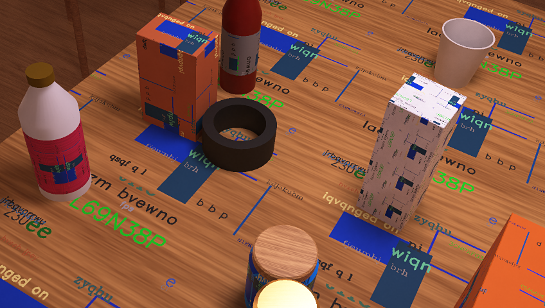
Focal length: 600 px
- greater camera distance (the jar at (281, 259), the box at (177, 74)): box
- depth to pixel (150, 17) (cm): 255
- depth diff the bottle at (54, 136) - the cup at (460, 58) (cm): -28
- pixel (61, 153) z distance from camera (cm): 73
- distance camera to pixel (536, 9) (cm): 125
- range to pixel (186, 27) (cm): 82
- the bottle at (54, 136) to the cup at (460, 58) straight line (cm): 65
